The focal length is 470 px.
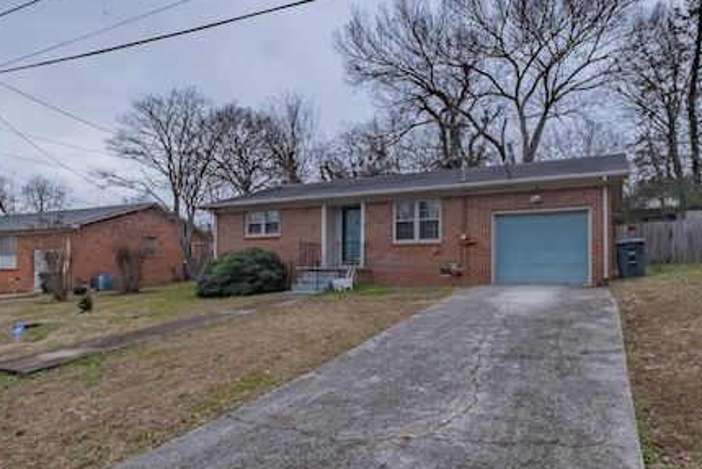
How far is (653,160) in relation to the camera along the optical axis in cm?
2086

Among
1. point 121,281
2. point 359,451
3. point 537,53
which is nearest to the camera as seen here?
point 359,451

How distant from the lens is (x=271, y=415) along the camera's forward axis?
13.5ft

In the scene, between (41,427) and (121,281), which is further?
(121,281)

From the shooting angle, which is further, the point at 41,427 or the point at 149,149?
the point at 149,149

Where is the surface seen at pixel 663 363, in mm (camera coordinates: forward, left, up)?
(4573, -3292, -1354)

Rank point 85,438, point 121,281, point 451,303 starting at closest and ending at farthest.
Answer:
point 85,438 < point 451,303 < point 121,281

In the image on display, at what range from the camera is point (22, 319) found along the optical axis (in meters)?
11.8

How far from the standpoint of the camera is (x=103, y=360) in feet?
22.0

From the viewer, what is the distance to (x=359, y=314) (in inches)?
336

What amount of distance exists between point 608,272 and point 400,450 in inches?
364

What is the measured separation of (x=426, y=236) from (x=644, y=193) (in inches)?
521

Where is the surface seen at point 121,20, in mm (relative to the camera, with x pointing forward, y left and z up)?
(9407, 4082, 3823)

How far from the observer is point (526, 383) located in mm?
4250

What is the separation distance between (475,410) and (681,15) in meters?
23.3

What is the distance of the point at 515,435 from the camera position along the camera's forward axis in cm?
320

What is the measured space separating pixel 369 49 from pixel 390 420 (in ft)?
73.9

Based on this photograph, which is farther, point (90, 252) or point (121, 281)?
point (90, 252)

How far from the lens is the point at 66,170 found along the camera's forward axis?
77.8ft

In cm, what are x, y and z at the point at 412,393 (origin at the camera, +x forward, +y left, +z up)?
(431, -58, -149)

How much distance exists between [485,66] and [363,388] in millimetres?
21746

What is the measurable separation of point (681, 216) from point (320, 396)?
18.7 metres

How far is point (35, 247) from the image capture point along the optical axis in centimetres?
2257
